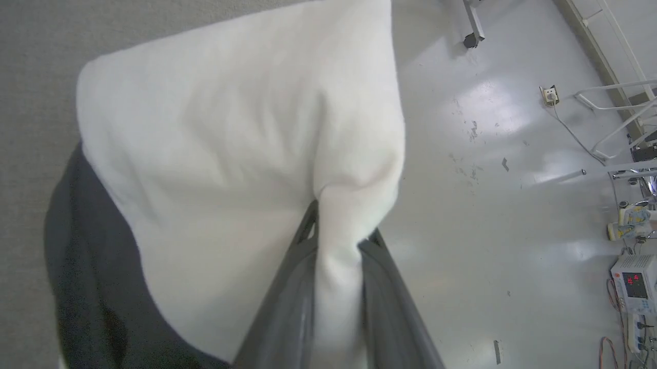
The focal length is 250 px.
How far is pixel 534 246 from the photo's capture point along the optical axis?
0.930 meters

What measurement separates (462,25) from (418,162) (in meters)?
0.777

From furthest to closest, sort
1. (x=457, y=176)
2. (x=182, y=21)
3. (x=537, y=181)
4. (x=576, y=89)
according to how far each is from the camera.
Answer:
(x=576, y=89) → (x=537, y=181) → (x=457, y=176) → (x=182, y=21)

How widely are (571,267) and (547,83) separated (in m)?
0.979

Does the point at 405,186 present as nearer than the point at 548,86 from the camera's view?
Yes

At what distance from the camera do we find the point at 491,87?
106.5 centimetres

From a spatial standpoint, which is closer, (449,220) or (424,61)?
(449,220)

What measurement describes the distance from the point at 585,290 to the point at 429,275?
91.7 cm

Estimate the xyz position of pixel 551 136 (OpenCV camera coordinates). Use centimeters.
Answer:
(109.1, -23.5, 120.6)

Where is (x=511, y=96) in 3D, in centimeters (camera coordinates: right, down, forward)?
(83.2, -39.8, 112.4)

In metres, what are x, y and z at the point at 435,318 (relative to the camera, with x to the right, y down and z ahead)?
(0.282, 0.352, 0.659)

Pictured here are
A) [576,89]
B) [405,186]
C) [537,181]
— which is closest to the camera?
[405,186]

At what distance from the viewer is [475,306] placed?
0.731 metres

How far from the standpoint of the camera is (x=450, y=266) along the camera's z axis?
2.377 ft

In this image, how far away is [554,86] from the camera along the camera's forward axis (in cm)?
136.5

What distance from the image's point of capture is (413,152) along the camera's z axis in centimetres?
76.6

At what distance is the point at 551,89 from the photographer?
132.2 centimetres

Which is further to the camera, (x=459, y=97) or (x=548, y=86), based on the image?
(x=548, y=86)

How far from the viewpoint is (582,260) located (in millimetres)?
1074

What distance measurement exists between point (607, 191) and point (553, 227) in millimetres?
769

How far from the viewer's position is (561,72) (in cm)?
149.5

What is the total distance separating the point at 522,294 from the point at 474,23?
104.5 cm

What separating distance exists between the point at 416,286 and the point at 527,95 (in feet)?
3.803
